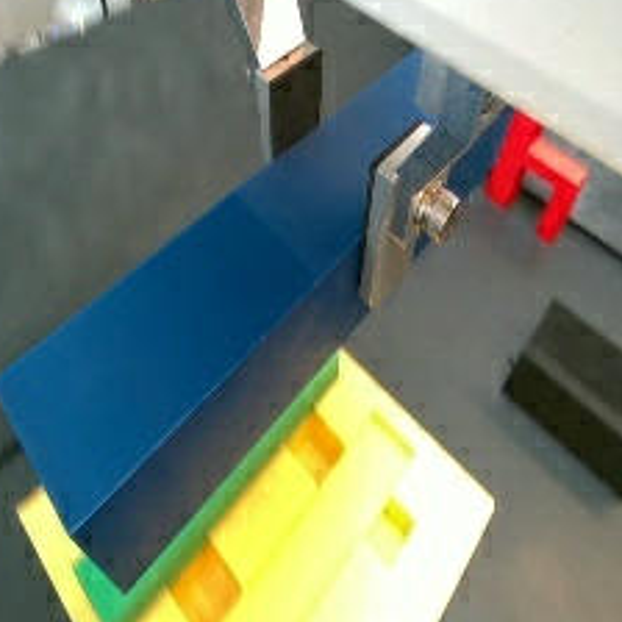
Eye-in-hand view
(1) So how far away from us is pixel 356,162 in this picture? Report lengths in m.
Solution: Approx. 0.155 m.
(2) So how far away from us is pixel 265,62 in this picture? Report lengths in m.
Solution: Approx. 0.137 m.
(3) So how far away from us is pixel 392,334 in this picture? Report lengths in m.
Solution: Approx. 0.443 m.
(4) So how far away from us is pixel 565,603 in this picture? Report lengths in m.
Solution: Approx. 0.326 m.
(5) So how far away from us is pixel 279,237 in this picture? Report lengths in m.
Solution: Approx. 0.134 m.
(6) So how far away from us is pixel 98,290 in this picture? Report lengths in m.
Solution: Approx. 0.391 m.
